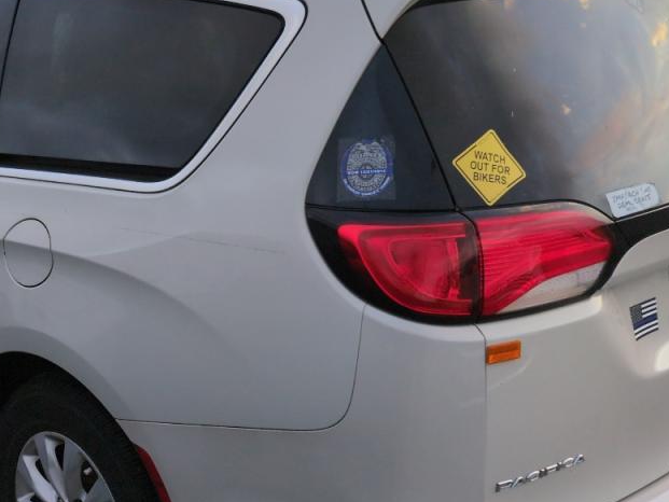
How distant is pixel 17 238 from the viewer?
2.63 metres

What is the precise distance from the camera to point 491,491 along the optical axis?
6.87 ft

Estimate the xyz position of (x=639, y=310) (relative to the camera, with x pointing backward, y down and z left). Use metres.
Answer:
(-2.34, 0.13, -0.63)

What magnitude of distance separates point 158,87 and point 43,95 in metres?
0.44

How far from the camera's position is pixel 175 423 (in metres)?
2.28

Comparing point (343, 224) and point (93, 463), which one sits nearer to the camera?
point (343, 224)

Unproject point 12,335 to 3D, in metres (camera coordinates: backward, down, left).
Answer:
(-2.63, 0.21, 0.80)

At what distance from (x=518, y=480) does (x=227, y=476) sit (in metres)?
0.59

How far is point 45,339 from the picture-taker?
8.27ft

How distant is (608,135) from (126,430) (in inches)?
47.9

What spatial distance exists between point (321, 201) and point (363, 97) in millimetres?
218

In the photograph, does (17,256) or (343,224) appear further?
(17,256)

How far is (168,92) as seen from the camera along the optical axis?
2451 millimetres

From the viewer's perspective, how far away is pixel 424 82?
2.12 meters

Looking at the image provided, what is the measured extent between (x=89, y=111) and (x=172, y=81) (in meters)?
0.29

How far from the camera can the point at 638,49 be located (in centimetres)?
251

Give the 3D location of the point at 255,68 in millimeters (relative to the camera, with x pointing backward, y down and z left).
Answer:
(-2279, -386, 168)

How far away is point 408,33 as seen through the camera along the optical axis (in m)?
2.15

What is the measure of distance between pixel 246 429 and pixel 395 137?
66 cm

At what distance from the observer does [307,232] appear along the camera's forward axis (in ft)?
6.88
